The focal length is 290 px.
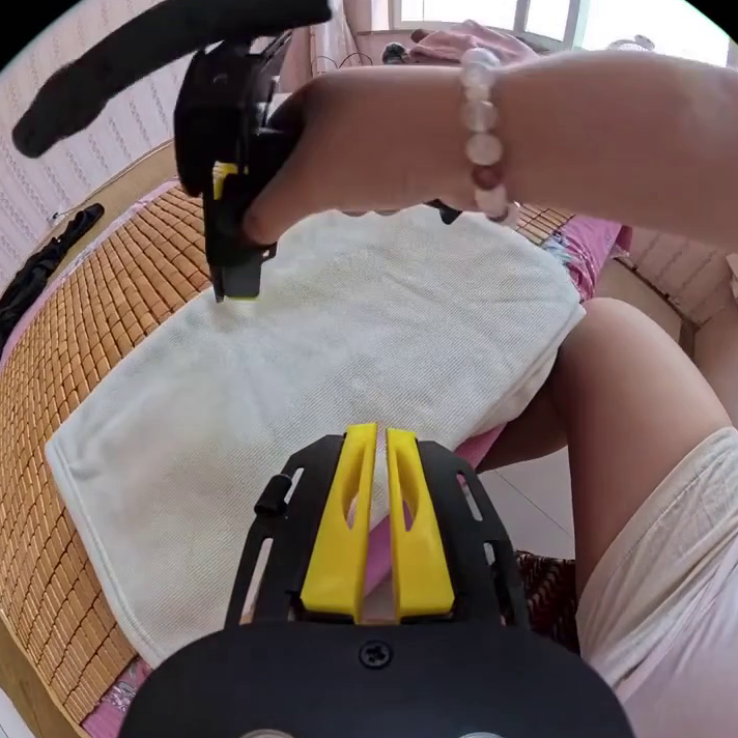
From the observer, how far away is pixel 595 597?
0.138 m

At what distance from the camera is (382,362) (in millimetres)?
216

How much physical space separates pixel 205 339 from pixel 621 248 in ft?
3.768

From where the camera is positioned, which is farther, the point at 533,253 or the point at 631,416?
the point at 533,253

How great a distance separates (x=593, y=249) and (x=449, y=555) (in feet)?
1.794

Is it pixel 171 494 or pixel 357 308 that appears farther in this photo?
pixel 357 308

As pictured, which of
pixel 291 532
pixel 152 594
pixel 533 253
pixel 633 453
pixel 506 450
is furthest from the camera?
pixel 506 450

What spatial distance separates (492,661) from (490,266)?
0.278 meters

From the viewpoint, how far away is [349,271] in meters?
0.258

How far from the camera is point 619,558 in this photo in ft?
0.447

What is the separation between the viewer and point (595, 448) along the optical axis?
0.703 ft

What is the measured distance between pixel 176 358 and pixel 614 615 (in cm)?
40.3

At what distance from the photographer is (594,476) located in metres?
0.204

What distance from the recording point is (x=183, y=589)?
13.4 centimetres

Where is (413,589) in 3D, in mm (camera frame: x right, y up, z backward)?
(10, -50, -54)

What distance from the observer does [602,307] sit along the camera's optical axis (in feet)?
0.939

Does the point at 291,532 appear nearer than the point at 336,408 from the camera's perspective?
Yes

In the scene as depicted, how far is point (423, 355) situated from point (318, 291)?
106 millimetres

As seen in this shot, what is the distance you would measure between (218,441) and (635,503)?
1.059ft

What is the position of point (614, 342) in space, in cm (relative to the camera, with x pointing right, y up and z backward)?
(25.4, 4.0, -24.2)

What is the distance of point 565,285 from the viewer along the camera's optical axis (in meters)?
0.244

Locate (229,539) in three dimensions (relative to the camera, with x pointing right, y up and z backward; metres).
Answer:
(-0.094, -0.106, -0.156)

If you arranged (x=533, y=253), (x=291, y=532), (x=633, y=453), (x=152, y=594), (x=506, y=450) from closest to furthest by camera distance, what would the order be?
(x=291, y=532) < (x=152, y=594) < (x=633, y=453) < (x=533, y=253) < (x=506, y=450)
